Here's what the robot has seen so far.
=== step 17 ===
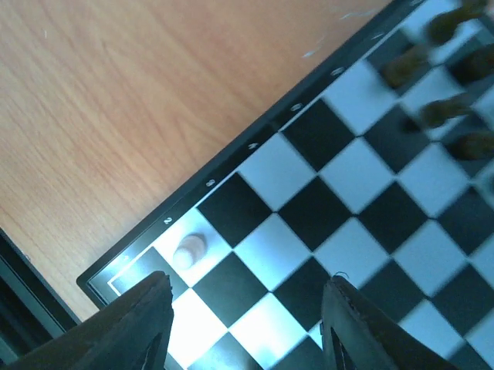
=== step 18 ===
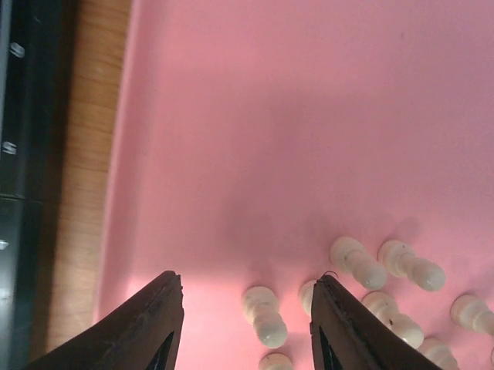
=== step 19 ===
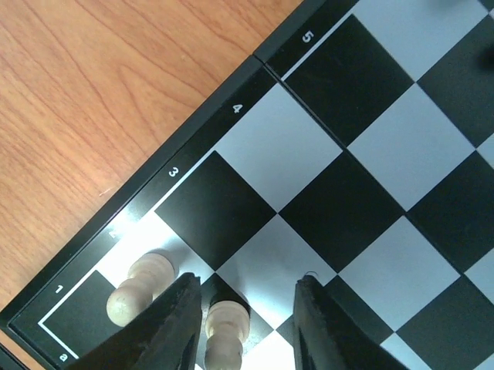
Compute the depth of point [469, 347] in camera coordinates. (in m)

about 0.112 m

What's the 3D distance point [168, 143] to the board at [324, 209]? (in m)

about 0.060 m

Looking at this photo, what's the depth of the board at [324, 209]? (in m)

about 0.107 m

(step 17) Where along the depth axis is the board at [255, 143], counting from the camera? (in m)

about 0.171 m

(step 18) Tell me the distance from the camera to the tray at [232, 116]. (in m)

about 0.123 m

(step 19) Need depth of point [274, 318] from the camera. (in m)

about 0.112 m

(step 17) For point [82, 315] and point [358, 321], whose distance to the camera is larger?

point [82, 315]

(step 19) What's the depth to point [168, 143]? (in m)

about 0.107 m

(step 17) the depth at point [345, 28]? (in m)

about 0.190 m

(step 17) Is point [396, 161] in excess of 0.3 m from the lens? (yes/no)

no

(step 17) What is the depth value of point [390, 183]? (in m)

about 0.172 m

